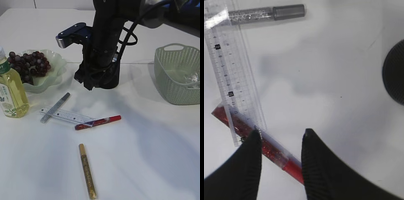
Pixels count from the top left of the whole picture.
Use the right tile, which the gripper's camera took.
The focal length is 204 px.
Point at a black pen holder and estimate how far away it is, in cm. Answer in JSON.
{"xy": [400, 71], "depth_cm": 21.4}
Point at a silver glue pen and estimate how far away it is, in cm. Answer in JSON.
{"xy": [240, 15], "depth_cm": 21.0}
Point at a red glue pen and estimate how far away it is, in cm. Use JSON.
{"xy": [274, 152], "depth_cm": 22.4}
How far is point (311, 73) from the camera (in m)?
0.227
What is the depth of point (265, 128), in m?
0.230
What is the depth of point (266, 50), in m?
0.224
